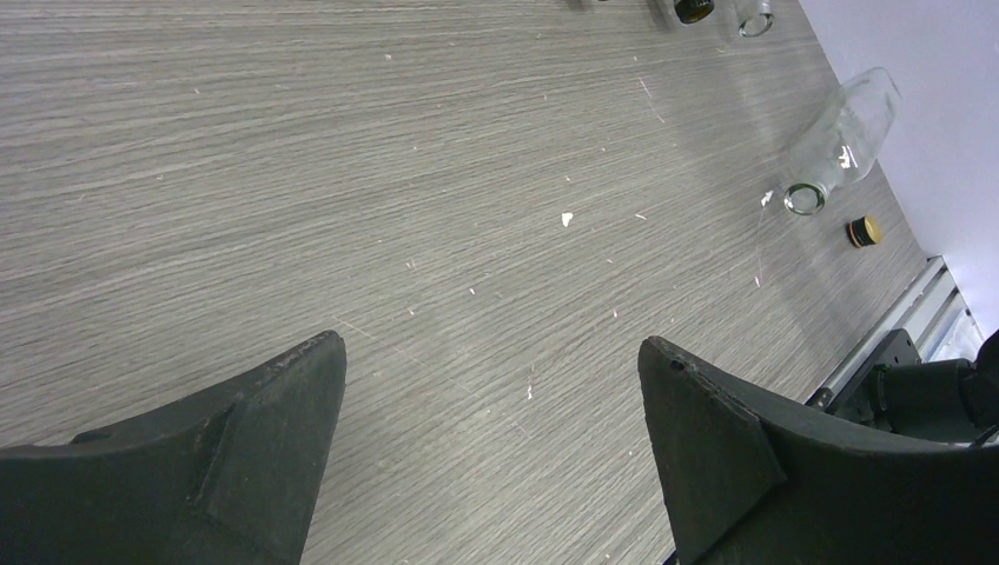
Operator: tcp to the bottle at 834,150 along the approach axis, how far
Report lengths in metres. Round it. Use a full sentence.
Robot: In the gripper's forward direction, the gap from the tips to the bottle at 834,150 measures 0.28 m.
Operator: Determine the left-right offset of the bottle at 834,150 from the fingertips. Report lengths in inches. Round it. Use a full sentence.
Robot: I need to move sideways to line up with the bottle at 834,150, and the move is 11 in right.
